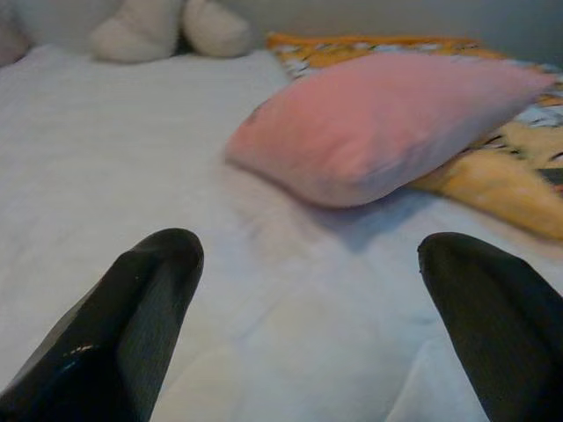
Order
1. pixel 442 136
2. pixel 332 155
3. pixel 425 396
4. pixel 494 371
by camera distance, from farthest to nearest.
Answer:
pixel 442 136
pixel 332 155
pixel 425 396
pixel 494 371

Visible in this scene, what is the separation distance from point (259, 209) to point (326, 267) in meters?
0.12

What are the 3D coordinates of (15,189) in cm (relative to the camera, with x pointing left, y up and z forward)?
(34.9, 2.8, 46.4)

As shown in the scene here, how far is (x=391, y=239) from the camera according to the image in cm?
39.3

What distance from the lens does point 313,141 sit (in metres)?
0.36

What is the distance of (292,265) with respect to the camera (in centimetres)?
35.9

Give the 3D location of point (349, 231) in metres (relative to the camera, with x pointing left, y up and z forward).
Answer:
(-0.073, -0.023, 0.399)

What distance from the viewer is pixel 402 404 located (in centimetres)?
27.4

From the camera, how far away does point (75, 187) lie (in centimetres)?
46.9

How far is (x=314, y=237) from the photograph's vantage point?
0.39 metres

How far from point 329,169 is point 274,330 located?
153 mm

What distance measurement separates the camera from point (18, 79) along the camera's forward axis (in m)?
0.85

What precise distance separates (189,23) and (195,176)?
724mm

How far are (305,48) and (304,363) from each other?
3.380ft

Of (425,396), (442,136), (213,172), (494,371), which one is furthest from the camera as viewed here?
(213,172)

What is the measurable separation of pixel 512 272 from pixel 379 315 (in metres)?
0.26

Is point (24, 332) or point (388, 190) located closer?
point (24, 332)

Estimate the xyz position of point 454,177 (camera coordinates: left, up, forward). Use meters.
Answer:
(-0.212, 0.042, 0.442)

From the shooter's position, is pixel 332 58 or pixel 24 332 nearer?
pixel 24 332

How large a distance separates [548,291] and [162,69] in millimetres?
998

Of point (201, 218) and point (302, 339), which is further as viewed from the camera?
point (201, 218)

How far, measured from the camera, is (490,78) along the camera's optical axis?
448 millimetres

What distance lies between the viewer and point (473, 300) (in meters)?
0.08
